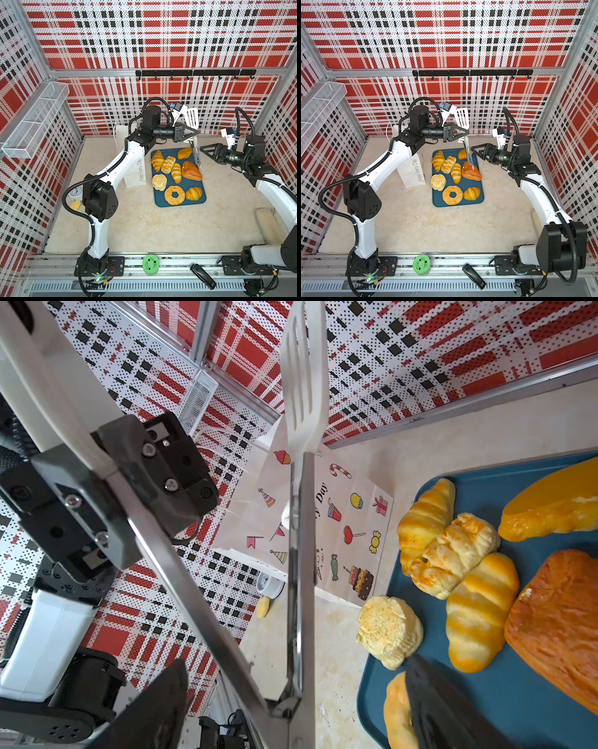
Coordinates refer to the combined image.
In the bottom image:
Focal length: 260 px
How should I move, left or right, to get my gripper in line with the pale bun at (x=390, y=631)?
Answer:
right
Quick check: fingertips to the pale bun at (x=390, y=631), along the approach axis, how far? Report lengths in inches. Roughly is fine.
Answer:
7 inches
